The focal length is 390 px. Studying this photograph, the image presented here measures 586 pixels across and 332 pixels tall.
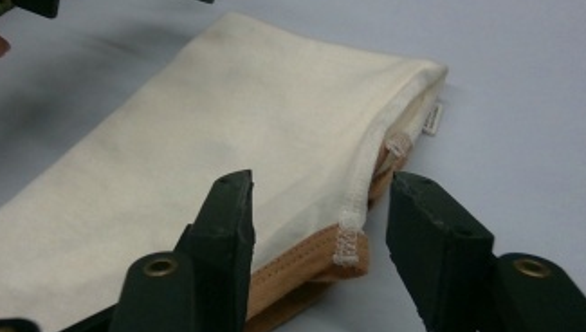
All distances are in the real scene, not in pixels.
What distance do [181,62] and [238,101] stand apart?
5.1 cm

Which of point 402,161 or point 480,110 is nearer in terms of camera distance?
point 402,161

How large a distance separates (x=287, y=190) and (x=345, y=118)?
0.050 meters

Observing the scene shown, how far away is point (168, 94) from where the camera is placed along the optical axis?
0.213 metres

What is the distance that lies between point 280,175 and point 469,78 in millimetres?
110

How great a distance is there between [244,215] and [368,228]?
0.085 meters

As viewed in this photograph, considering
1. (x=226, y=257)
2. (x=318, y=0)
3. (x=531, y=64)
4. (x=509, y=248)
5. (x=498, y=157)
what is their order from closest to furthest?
(x=226, y=257), (x=509, y=248), (x=498, y=157), (x=531, y=64), (x=318, y=0)

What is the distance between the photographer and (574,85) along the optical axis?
0.191 meters

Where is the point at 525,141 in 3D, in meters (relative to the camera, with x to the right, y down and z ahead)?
(0.103, -0.011, 0.174)

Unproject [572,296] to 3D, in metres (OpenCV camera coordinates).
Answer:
(0.044, 0.021, 0.061)

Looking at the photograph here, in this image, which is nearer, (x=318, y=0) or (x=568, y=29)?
(x=568, y=29)

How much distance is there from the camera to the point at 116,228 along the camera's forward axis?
163 mm

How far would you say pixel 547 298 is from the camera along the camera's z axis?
0.061 meters

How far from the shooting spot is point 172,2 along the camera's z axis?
274mm

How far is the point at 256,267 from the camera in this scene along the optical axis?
143mm

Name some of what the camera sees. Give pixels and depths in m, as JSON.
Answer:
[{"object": "cloth", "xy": [222, 132], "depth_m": 0.193}]

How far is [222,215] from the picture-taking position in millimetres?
79

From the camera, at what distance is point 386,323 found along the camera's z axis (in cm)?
13.4
